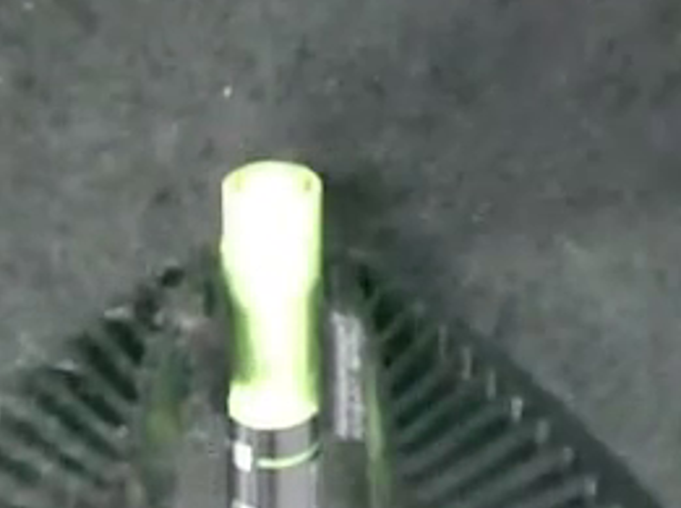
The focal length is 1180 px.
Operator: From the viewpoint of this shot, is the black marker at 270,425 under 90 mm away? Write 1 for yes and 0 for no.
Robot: 0
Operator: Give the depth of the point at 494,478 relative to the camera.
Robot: Somewhere near 10.0 cm.
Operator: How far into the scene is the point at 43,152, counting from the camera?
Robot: It's roughly 13.3 cm from the lens.
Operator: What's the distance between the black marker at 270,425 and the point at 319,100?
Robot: I'd say 3.6 cm.
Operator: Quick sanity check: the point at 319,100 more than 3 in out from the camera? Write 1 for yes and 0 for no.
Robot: 1
